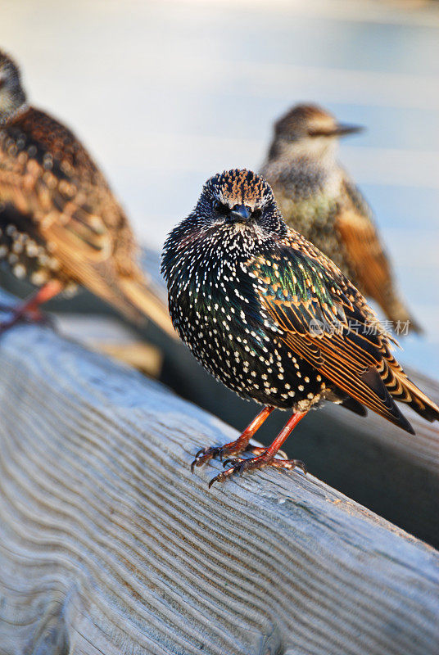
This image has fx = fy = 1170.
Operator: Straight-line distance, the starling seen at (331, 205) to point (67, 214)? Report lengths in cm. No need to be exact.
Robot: 20
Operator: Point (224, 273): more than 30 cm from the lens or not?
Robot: yes
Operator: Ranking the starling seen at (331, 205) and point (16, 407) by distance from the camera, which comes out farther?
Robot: starling seen at (331, 205)
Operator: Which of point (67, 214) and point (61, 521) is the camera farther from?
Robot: point (67, 214)
